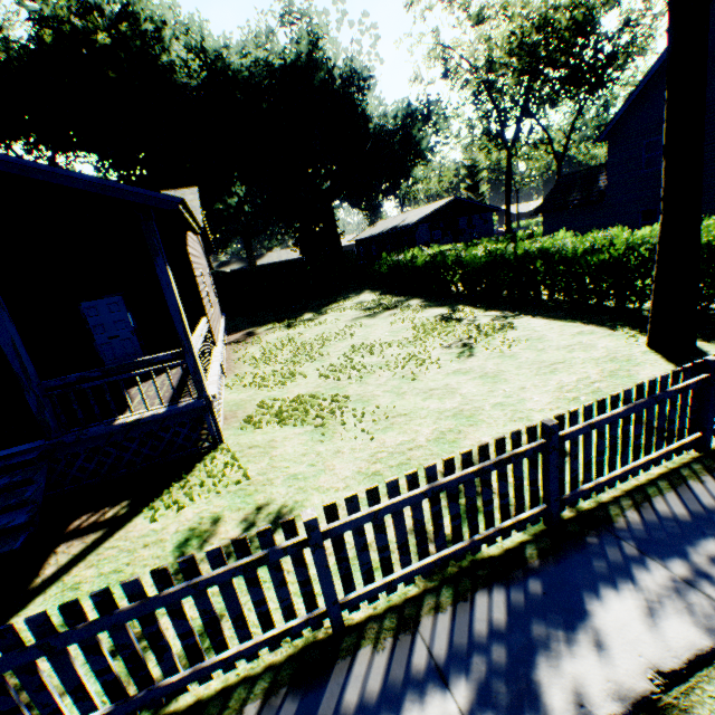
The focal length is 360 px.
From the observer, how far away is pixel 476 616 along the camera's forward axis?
310cm

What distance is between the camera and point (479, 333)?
449 inches

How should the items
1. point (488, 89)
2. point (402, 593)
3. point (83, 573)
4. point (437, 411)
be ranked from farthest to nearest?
point (488, 89)
point (437, 411)
point (83, 573)
point (402, 593)

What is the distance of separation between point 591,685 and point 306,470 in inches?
164

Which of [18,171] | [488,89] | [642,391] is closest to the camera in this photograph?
[642,391]

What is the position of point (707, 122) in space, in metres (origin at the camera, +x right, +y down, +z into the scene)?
(16.73, -11.23, 17.08)

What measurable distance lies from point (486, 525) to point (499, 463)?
2.39ft

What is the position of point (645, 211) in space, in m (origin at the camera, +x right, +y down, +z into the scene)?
(16.79, -8.51, 20.86)

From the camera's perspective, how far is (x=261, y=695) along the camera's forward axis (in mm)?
2805

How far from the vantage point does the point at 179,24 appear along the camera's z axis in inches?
1667

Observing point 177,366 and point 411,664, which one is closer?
point 411,664

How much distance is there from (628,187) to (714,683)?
2602 centimetres

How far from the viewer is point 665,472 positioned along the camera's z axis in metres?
4.37

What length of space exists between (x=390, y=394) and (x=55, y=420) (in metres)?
6.31

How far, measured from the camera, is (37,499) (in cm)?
578

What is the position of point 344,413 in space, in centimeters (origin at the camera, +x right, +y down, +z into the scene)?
(-27, 120, 761)

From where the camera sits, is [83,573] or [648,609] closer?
[648,609]

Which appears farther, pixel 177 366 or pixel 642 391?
pixel 177 366

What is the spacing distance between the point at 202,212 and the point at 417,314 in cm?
1078

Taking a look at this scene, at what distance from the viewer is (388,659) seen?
9.50ft

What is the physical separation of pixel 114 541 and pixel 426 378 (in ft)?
21.7

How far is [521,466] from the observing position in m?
3.66

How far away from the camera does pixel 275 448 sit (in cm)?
671
